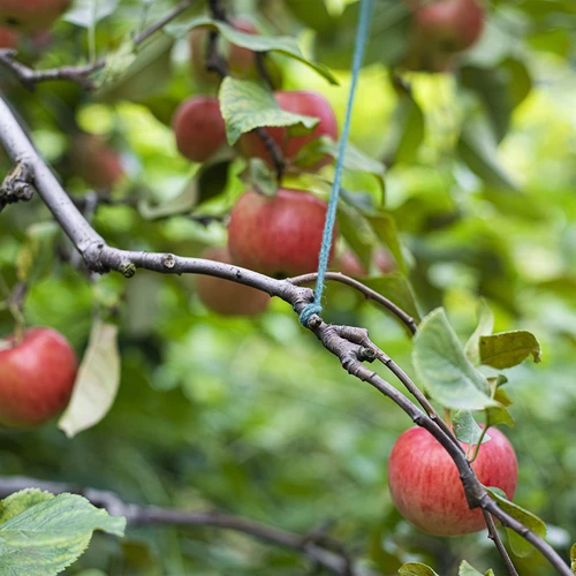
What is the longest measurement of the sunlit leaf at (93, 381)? ~0.077 metres
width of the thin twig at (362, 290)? ~0.005 metres
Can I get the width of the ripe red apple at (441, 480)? ~0.068 metres
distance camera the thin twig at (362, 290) ~0.583 metres
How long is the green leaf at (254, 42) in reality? ~0.109 metres
